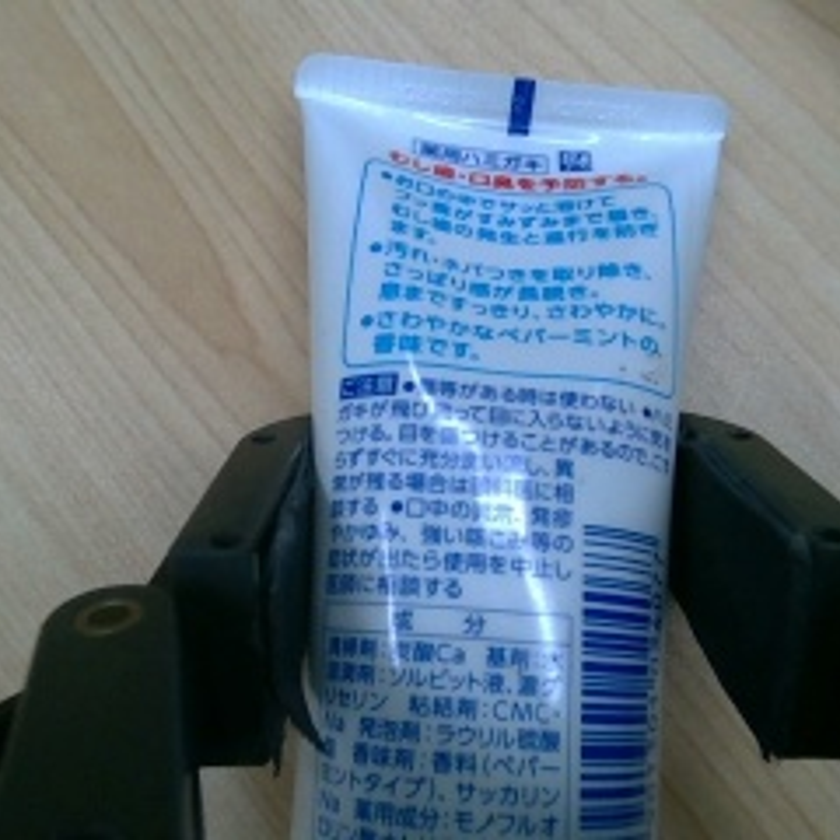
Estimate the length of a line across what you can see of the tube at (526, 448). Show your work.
True span ~ 3.9 cm
Edges: (313, 448), (673, 448)
Span in pixels = 673 - 313 = 360 px
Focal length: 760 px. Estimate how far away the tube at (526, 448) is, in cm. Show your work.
Depth = focal length * true span / span in pixels = 760 * 3.9 / 360 = 8.2 cm
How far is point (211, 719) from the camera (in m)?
0.070
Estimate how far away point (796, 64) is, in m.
0.119
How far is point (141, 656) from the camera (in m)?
0.059
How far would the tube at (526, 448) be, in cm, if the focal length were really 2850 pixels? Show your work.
Depth = focal length * true span / span in pixels = 2850 * 3.9 / 360 = 30.9 cm
